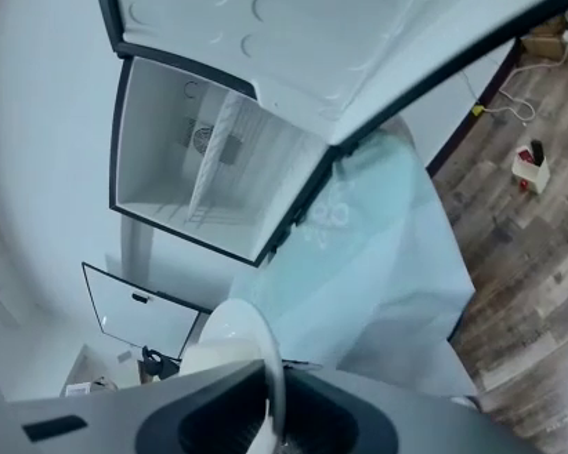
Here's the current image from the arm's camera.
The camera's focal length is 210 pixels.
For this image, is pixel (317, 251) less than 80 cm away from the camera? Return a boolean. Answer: True
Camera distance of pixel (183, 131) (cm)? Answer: 57.5 cm.
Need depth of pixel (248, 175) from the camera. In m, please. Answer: 0.663 m.
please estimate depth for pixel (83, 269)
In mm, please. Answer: 1057 mm.
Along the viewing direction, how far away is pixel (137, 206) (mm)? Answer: 500 mm.
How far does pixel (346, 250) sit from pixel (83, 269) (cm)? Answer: 166.2 cm.
